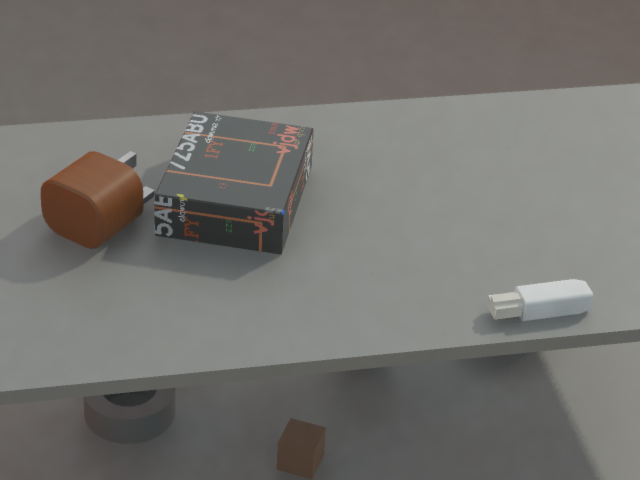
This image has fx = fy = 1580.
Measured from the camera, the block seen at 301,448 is 87.5 cm away.
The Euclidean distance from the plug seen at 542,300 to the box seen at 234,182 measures 17.5 cm.
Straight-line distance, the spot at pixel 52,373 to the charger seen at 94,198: 10.4 cm.
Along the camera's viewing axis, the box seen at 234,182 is 83.8 cm out.
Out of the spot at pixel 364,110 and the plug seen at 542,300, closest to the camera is the plug seen at 542,300.
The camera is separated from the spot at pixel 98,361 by 75.9 cm.
